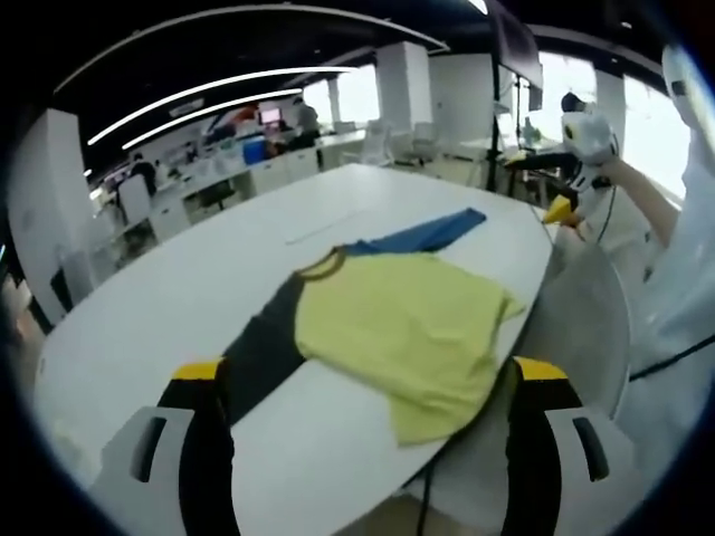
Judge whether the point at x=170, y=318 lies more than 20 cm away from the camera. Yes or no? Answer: yes
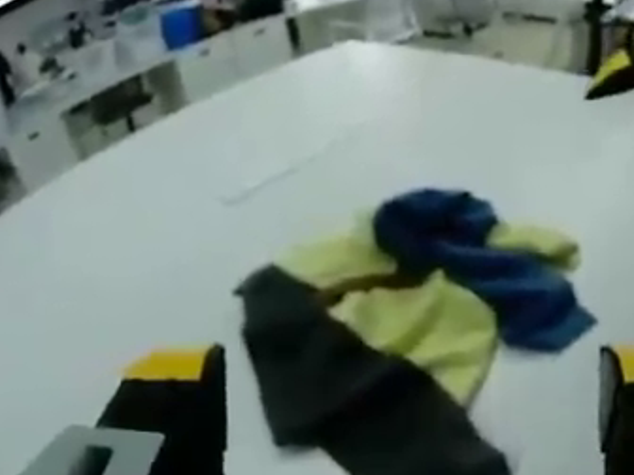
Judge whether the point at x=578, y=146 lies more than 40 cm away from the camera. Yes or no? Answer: yes
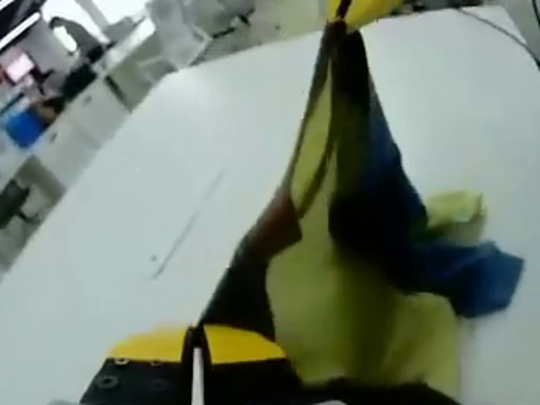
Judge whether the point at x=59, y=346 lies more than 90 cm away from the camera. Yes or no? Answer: no
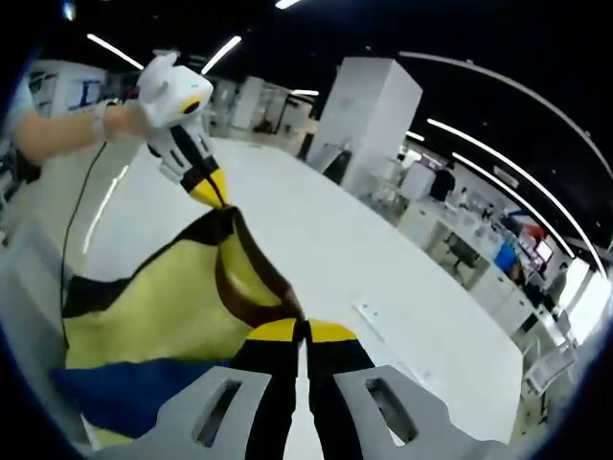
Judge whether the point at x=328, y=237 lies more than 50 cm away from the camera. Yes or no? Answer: yes
